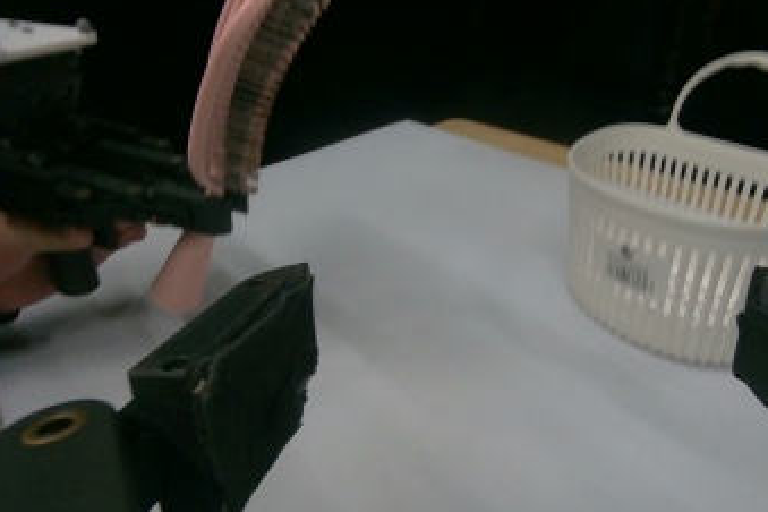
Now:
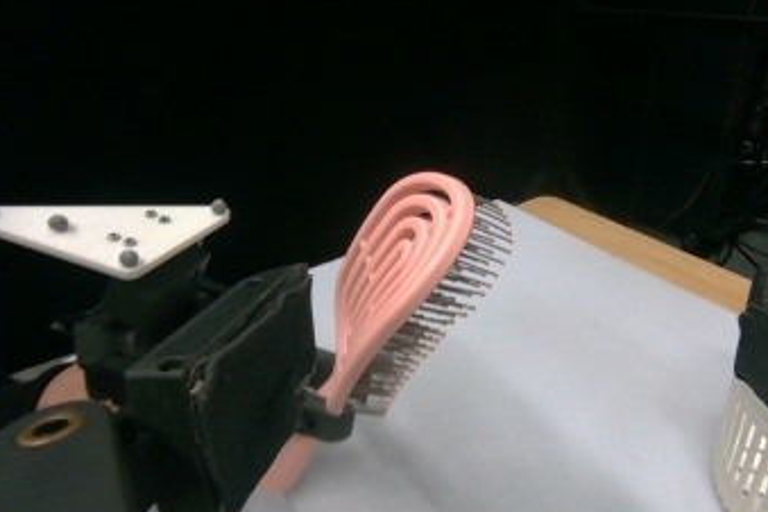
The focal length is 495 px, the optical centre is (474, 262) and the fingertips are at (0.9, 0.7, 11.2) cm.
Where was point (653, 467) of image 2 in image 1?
[520, 282]
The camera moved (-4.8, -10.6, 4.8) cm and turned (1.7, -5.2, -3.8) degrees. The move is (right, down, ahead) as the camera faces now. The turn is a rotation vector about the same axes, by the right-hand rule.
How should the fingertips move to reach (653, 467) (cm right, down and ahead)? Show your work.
In image 1: (520, 282)
Lens distortion: small
With the camera's turn undone = (520, 282) rotated by (-1.7, 5.2, 3.8) degrees = (564, 302)
Shift in y = 302 - 467 = -165 px
Pixels from centre = 302 - 262 = 40 px
Depth = (focal length * move down - pixels from centre * move ahead) / shift = (495 * (-10.6) - 40 * 4.8) / (-165) = (-5247 - 192) / (-165) = -5439 / (-165) = 33.0 cm
Right of the camera ~ 12.0 cm
Down from the camera ~ 13.9 cm
Offset = (right, down, depth) - fingertips = (12.0, 13.9, 33.0) - (0.9, 0.7, 11.2) = (11.1, 13.2, 21.8) cm
Between the fingers? no
